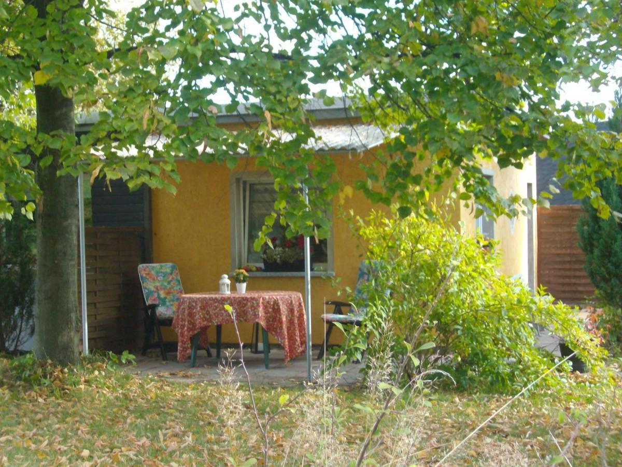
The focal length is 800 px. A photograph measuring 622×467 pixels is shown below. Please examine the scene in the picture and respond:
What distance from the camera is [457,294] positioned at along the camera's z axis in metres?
7.16

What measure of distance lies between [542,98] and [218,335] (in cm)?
569

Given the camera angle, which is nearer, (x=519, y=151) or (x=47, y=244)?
(x=519, y=151)

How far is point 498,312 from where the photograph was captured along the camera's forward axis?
23.3 ft

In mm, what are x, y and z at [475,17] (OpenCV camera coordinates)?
(1065, -1397, 5148)

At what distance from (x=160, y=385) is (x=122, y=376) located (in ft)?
1.26

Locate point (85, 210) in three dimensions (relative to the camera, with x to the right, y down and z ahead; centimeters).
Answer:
(-355, -36, 1252)

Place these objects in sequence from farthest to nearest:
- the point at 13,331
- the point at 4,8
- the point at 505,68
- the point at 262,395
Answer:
the point at 13,331
the point at 262,395
the point at 4,8
the point at 505,68

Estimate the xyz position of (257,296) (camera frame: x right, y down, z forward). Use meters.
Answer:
(-0.59, 0.70, 8.84)

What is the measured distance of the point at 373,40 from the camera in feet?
17.2

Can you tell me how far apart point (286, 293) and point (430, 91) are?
15.3 ft

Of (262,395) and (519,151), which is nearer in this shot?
(519,151)

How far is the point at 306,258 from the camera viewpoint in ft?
25.2

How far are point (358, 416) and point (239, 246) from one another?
5137 mm

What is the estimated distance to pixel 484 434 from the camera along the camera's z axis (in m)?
5.56

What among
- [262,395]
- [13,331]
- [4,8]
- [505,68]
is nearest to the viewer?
[505,68]

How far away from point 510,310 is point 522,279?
5.57 meters

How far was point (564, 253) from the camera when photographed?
16.8m

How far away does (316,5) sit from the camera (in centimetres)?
528

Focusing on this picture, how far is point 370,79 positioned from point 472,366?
3204 millimetres

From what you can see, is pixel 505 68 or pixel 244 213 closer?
pixel 505 68

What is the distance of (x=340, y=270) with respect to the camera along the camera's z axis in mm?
10320

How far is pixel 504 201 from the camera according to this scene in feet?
17.5
